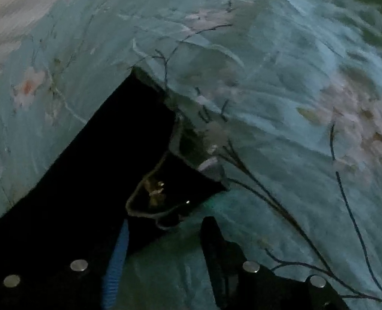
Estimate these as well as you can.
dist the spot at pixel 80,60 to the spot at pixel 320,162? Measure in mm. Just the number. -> 325
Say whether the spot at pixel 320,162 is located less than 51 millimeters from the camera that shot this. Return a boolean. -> False
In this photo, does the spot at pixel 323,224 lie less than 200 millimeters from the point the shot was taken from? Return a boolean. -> True
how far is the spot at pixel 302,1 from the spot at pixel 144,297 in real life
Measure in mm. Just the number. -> 249
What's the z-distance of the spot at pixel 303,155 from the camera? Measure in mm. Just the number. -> 114
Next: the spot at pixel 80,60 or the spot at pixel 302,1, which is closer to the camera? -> spot at pixel 302,1
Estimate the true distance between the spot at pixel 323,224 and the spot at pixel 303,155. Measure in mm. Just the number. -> 38
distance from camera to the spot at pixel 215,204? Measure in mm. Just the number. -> 130
